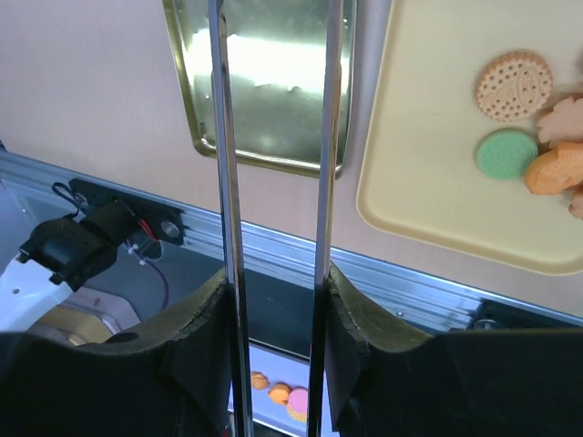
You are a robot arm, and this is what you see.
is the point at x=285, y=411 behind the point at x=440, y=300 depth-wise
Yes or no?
Yes
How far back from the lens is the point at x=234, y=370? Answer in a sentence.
The estimated depth of the point at x=234, y=370 from the camera is 120 millimetres.
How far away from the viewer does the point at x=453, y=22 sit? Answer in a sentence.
By my estimate, the point at x=453, y=22 is 254 millimetres from the camera.
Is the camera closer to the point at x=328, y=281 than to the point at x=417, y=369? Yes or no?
No
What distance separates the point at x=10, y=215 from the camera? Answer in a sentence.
The point at x=10, y=215 sits 679 millimetres from the camera.
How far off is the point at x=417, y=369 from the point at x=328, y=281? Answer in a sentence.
The distance separating the point at x=328, y=281 and the point at x=417, y=369 is roughly 73 millimetres.
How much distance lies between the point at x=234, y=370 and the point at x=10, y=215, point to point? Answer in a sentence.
The 3D distance between the point at x=234, y=370 and the point at x=10, y=215 comes to 766 millimetres.
